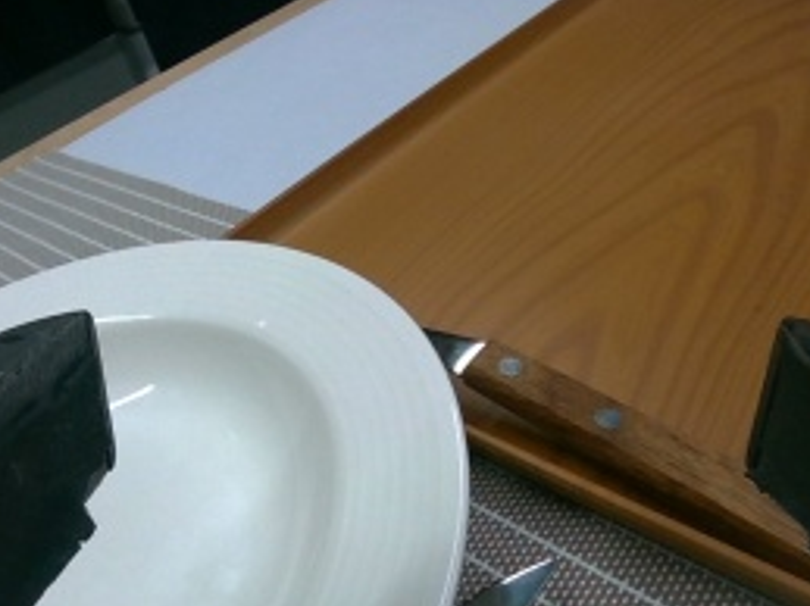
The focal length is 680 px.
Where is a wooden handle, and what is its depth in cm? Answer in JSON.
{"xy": [711, 498], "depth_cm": 13.8}
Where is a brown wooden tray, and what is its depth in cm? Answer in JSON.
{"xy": [702, 167], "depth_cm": 24.8}
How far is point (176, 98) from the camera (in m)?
0.445
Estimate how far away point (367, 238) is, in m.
0.260
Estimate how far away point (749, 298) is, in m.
0.194
